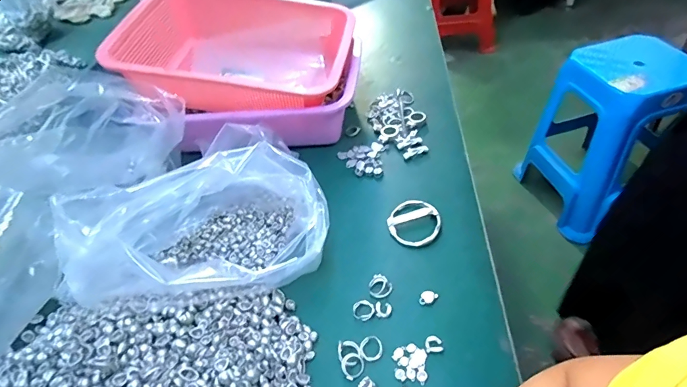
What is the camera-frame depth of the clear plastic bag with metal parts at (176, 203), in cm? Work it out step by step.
Edge pixels: (53, 228), (326, 200)
Physical size across the line of sight ≈ 28.7 cm
Apparent size = √((326 − 53)² + (228 − 200)²) = 274 px
Focal length ≈ 420 px
Depth = focal length × physical size / apparent size = 420 × 28.7 / 274 = 44.0 cm
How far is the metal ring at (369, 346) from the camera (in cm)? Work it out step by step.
Edge pixels: (371, 335), (371, 362)
Physical size across the line of sight ≈ 2.4 cm
Apparent size = 362 − 335 = 27 px
Depth = focal length × physical size / apparent size = 420 × 2.4 / 27 = 37.3 cm
